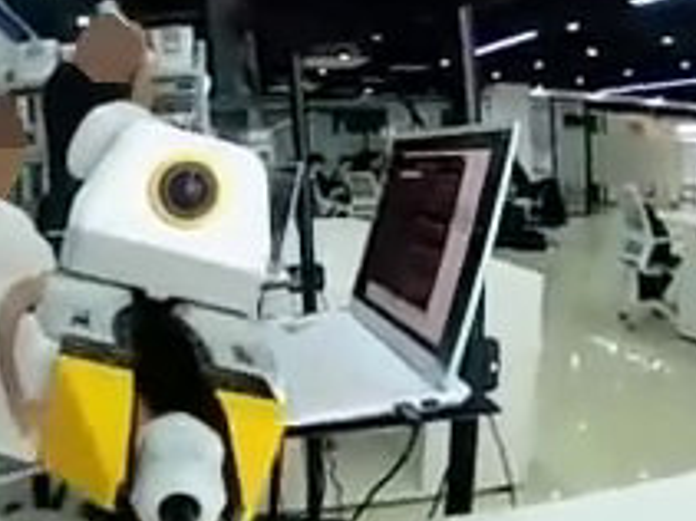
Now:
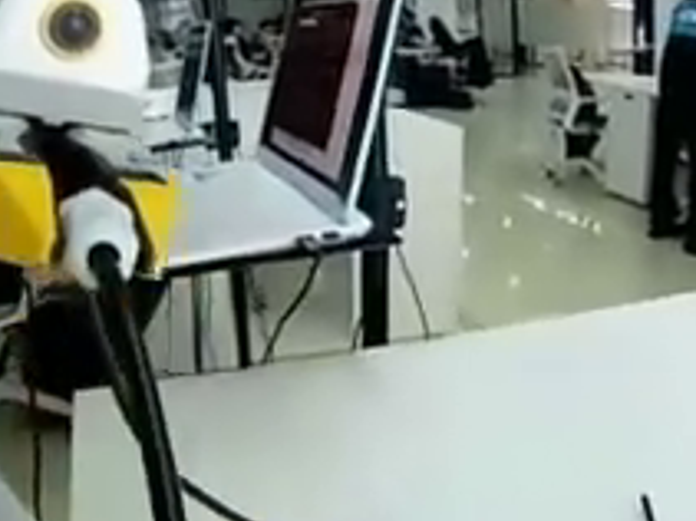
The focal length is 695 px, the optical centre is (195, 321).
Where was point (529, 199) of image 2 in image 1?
[601, 342]
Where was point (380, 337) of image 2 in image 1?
[466, 502]
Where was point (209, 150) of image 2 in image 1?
[293, 292]
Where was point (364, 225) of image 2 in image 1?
[462, 393]
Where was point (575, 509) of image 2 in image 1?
out of view
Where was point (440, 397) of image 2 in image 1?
out of view
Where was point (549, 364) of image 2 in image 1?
out of view
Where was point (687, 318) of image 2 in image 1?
out of view
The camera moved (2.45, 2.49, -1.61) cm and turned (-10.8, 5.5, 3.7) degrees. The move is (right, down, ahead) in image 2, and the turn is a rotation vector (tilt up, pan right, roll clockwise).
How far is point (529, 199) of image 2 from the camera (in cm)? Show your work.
Match in image 1: (601, 342)
Lens distortion: too large to triangulate
Estimated depth ≈ 383.2 cm
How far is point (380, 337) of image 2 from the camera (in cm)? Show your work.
Match in image 1: (466, 502)
Lens distortion: too large to triangulate
Estimated depth ≈ 83.9 cm
